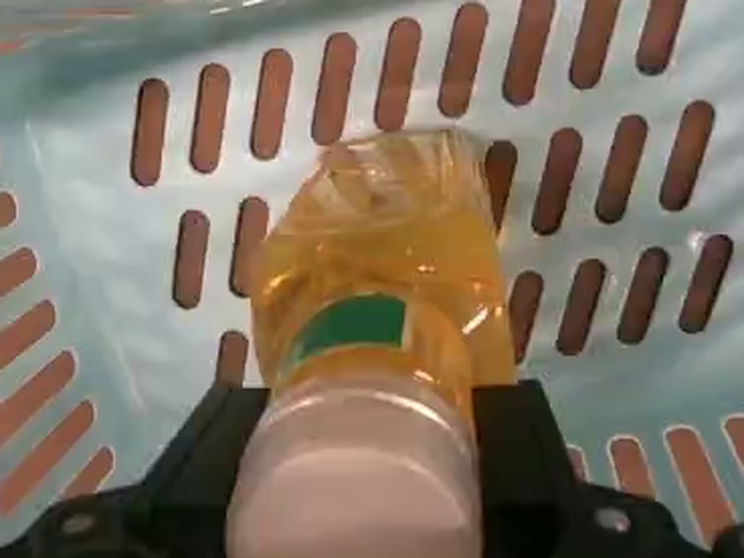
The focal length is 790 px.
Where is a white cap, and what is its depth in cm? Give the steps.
Location: (354, 536)
Edges: (229, 512), (478, 512)
Size in pixels = 478 - 229 = 249 px
True size ≈ 3.3 cm
Distance from the camera = focal length × true size / size in pixels = 790 × 3.3 / 249 = 10.5 cm
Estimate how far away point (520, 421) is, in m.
0.126
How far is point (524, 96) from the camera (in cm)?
25.7
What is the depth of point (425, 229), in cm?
17.9
